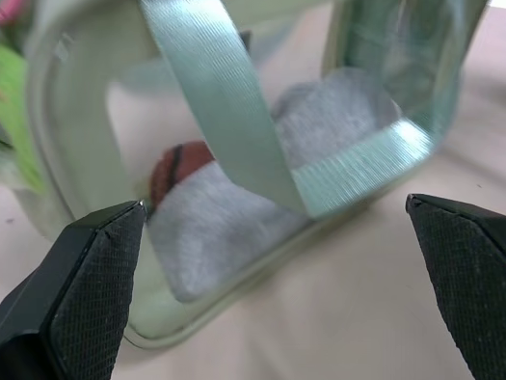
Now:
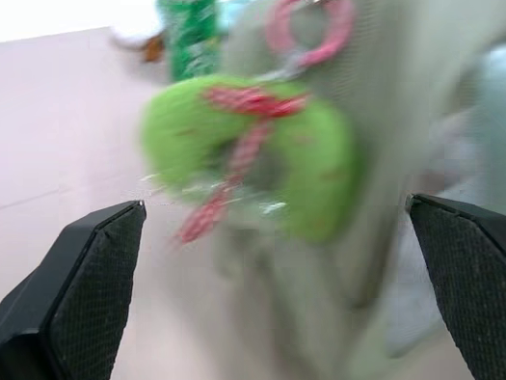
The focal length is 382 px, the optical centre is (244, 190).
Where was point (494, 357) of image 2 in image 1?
on the gripper
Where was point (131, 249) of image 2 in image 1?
on the gripper
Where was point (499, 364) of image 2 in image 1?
on the gripper
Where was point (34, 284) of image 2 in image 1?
on the gripper
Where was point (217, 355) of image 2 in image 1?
out of view
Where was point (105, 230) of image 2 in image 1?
on the gripper
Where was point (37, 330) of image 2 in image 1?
on the gripper
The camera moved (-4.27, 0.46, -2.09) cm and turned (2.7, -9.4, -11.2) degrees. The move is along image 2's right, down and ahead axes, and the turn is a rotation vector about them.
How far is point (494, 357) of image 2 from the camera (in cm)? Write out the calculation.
Match in image 1: it moves with the camera, so can't triangulate
Depth: about 6.8 cm
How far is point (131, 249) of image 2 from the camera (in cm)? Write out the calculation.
Match in image 1: it moves with the camera, so can't triangulate
Depth: about 9.2 cm
